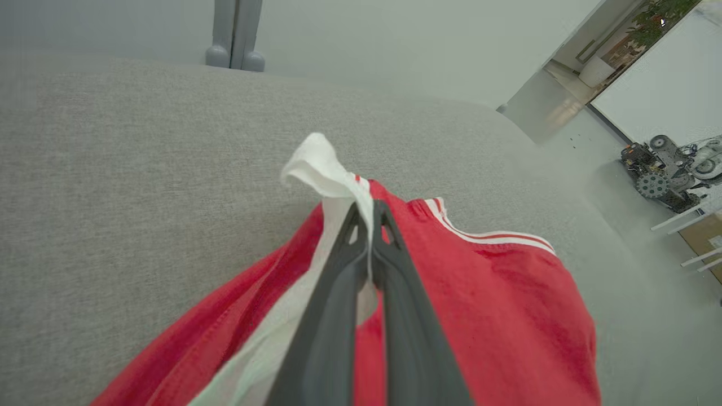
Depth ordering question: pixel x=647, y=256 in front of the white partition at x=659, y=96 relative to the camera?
yes
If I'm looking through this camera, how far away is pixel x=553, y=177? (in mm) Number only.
477
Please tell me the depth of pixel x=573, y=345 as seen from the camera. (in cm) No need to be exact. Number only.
17
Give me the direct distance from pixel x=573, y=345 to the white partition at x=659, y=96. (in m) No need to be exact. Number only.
4.00
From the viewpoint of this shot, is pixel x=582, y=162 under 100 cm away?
no
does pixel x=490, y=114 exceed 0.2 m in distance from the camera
yes
